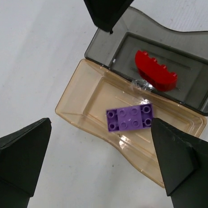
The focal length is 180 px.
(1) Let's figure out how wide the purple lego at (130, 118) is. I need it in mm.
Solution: About 32 millimetres, judging by the image.
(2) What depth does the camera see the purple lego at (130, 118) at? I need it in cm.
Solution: Approximately 23.2 centimetres.
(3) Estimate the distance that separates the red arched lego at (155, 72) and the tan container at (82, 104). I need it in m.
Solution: Estimated: 0.124 metres.
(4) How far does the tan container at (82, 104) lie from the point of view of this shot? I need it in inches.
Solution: 11.0 inches, roughly.
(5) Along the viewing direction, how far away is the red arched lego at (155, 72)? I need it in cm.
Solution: 21.6 centimetres or so.
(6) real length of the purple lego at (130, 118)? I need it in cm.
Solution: 6.2 centimetres, roughly.
